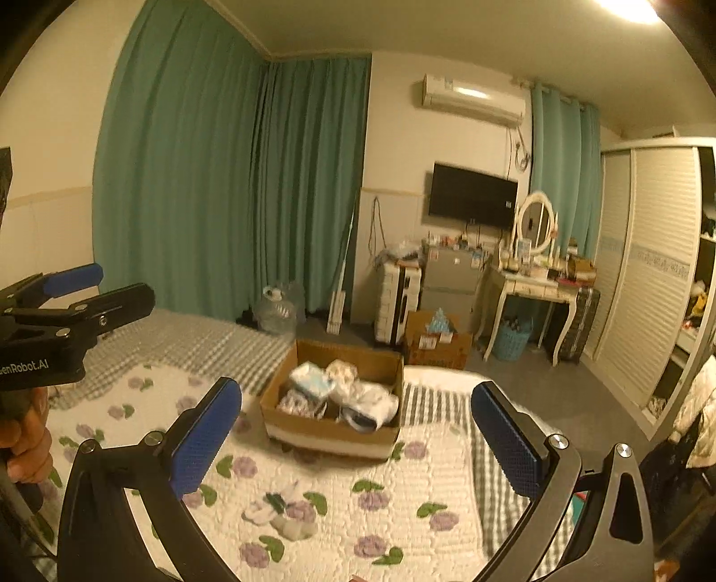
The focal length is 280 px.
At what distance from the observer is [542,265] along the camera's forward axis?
6.112 ft

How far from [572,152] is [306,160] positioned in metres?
2.38

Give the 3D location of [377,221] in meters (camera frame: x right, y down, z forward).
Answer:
(0.161, -0.637, 2.145)

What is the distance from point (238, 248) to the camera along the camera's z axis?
202.3cm

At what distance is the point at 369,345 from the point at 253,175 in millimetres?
1695

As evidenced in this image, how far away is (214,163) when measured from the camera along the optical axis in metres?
1.48

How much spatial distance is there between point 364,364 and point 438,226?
1.81m

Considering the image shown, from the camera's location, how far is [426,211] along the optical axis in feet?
6.75

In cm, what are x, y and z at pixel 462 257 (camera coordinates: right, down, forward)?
(72.9, -30.3, 179.6)

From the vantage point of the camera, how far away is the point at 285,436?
0.40 meters

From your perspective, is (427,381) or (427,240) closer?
(427,381)

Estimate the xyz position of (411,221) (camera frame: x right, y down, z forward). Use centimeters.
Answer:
(42.9, -62.8, 210.1)

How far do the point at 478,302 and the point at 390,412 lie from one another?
199.4 centimetres

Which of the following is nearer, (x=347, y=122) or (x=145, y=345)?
(x=145, y=345)

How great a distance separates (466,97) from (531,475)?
7.690ft

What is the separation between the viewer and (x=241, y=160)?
1.81m

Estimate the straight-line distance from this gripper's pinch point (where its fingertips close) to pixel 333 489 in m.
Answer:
0.36

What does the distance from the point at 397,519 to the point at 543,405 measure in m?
1.64

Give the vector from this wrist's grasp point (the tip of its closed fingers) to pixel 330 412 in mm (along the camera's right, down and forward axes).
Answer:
(-53, 177, 370)

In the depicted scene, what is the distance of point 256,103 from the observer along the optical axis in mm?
1784

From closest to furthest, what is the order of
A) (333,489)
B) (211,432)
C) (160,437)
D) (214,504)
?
(160,437), (211,432), (214,504), (333,489)

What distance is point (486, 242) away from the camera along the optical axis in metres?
2.07

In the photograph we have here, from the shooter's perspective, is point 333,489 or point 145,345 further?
point 145,345

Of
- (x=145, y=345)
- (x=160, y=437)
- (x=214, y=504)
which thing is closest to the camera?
(x=160, y=437)

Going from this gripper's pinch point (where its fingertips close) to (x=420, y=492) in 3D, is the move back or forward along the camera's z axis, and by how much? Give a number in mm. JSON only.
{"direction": "forward", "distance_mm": 229}

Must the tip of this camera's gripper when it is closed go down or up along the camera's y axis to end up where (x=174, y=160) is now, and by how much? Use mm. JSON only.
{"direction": "up", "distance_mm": 800}

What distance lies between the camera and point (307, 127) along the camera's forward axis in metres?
1.95
